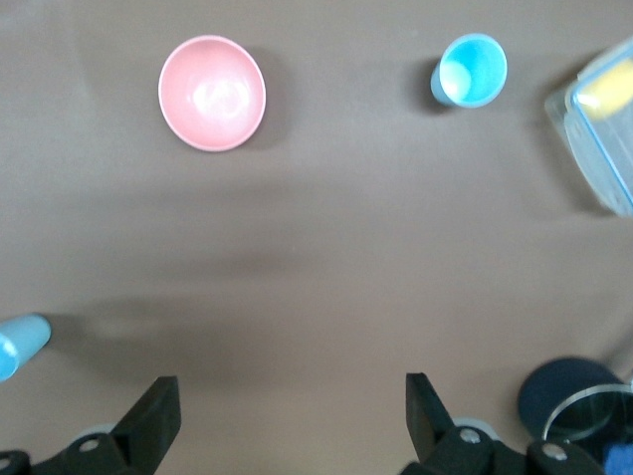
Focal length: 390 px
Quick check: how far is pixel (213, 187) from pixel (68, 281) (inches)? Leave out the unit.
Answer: 10.9
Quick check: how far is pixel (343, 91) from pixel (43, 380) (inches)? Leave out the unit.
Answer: 26.2
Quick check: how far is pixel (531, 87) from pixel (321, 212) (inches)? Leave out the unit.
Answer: 13.0
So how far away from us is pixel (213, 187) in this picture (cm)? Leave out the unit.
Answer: 55.5
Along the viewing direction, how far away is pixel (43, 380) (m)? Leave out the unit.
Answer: 0.634
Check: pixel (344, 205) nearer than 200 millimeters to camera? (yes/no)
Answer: no
